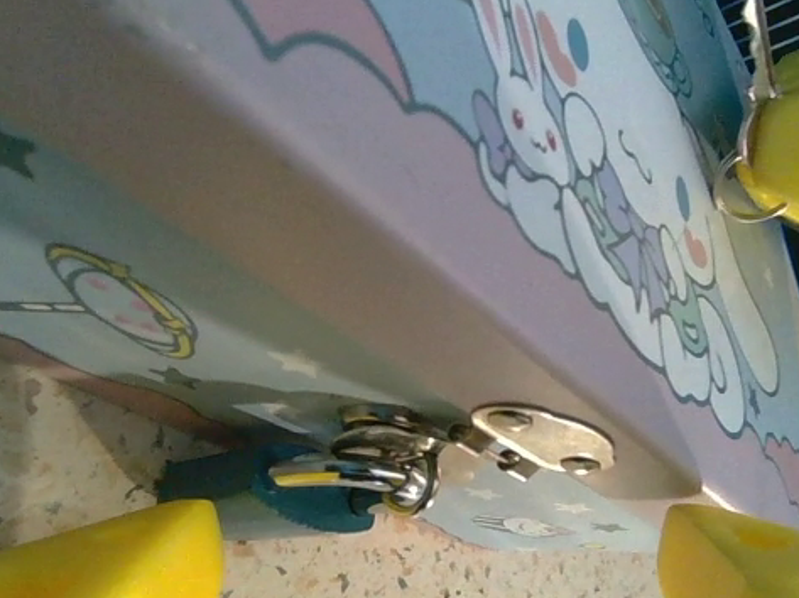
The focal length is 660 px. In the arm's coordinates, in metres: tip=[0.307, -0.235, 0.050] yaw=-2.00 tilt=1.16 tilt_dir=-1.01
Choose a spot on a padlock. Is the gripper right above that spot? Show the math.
Padlock: at (281, 489)
Spot straight below the gripper: (261, 544)
Offset right in the picture ≈ -0.016 m (as if seen from straight overhead; perspective puts the point's pixel right of the landing spot)
Offset up in the picture ≈ 0.007 m
Picture right, in the arm's axes = (cos(yaw), sin(yaw)) = (cos(-2.00), sin(-2.00)) = (-0.416, -0.909)
Picture up, in the arm's axes = (-sin(yaw), cos(yaw)) = (0.909, -0.416)
Move = offset right × picture right + offset up × picture up = -0.016 × (-0.416, -0.909) + 0.007 × (0.909, -0.416) = (0.013, 0.012) m
New position = tip + move = (0.307, -0.235) + (0.013, 0.012) = (0.320, -0.223) m
Length of the move = √(0.013² + 0.012²) = 0.018 m
Lined up (within 0.02 m)? 0.018 < 0.02, so yes
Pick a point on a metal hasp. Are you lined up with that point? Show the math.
Metal hasp: at (541, 436)
Spot straight below the gripper: (261, 544)
Offset right in the picture ≈ -0.009 m (as if seen from straight overhead; perspective puts the point's pixel right of the landing spot)
Offset up in the picture ≈ 0.010 m
Picture right, in the arm's axes = (cos(yaw), sin(yaw)) = (cos(-2.00), sin(-2.00)) = (-0.416, -0.909)
Picture up, in the arm's axes = (-sin(yaw), cos(yaw)) = (0.909, -0.416)
Move = offset right × picture right + offset up × picture up = -0.009 × (-0.416, -0.909) + 0.010 × (0.909, -0.416) = (0.013, 0.004) m
New position = tip + move = (0.307, -0.235) + (0.013, 0.004) = (0.320, -0.231) m
Length of the move = √(0.013² + 0.004²) = 0.014 m
Lined up (within 0.02 m)? 0.014 < 0.02, so yes
